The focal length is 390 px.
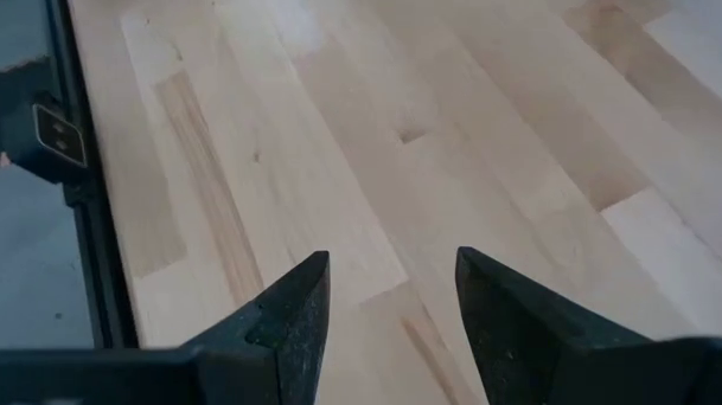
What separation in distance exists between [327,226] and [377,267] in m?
0.048

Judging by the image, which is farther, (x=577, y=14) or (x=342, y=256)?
(x=577, y=14)

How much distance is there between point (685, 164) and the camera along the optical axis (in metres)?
0.281

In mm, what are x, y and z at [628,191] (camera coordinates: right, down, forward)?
(193, -8, 276)

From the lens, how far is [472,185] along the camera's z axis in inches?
11.36

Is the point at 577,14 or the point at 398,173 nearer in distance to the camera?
the point at 398,173

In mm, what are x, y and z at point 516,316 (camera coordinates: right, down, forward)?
(30, 22, 74)

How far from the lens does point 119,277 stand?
285 mm

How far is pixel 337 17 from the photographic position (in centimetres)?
37.0

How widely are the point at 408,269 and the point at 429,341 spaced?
49 millimetres

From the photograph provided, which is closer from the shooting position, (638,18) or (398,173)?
(398,173)

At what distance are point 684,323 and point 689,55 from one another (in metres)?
0.224

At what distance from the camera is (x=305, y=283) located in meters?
0.081

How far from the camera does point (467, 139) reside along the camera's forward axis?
0.305 m

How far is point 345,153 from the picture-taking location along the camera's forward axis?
309 mm

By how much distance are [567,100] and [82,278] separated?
0.403m

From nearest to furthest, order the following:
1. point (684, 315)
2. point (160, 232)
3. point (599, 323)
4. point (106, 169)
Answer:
point (599, 323), point (684, 315), point (160, 232), point (106, 169)

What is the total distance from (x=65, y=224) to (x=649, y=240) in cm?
43.6

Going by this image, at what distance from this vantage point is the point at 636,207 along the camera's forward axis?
0.271 metres

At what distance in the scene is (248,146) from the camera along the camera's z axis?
12.61 inches

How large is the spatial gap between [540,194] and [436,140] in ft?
0.285

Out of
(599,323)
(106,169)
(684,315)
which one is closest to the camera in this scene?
(599,323)

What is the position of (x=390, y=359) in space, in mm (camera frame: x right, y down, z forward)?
(19, 101, 246)
